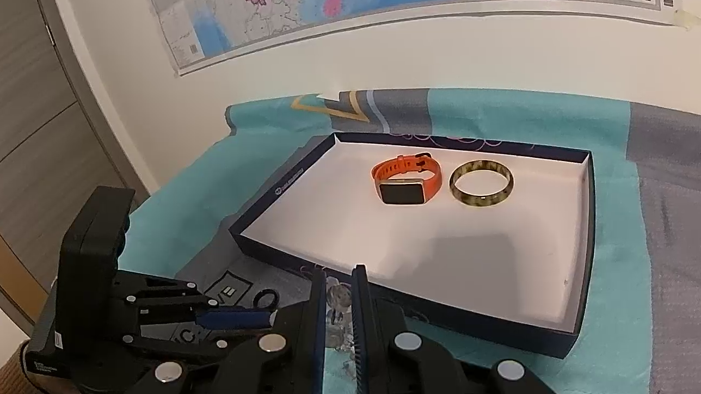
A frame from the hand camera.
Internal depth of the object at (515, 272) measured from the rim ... 28 millimeters
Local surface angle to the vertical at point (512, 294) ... 90°
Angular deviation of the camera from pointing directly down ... 55°
